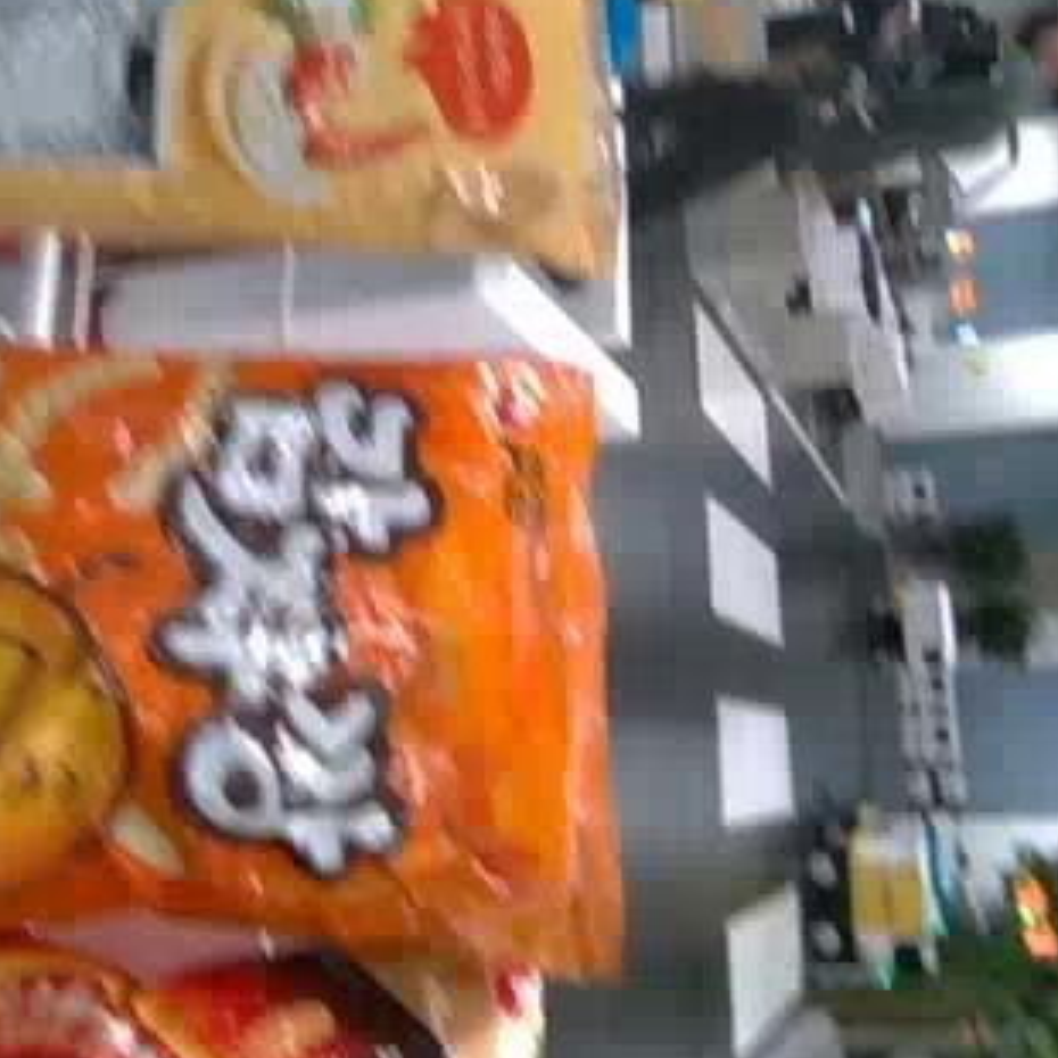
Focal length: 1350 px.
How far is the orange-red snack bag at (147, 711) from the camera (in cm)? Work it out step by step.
Real size ~ 13.1 cm
Edge pixels: (132, 902), (176, 361)
Apparent size = sqrt((176 - 132)**2 + (902 - 361)**2) = 543 px
Distance = focal length * real size / apparent size = 1350 * 13.1 / 543 = 32.6 cm
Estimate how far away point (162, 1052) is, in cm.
29.4
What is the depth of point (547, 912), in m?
0.315
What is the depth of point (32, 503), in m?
0.320
